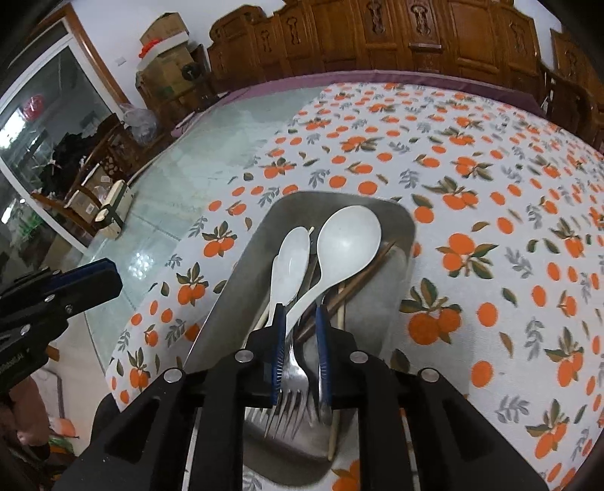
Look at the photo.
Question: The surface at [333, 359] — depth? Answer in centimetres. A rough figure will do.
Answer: 8 centimetres

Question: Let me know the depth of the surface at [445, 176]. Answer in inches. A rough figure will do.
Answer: 9 inches

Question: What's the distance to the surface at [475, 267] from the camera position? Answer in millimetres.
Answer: 163 millimetres

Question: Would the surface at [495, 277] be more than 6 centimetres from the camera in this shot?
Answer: yep

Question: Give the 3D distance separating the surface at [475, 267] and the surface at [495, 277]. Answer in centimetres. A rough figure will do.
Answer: 2 centimetres

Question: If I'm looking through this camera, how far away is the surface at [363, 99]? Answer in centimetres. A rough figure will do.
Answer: 39 centimetres

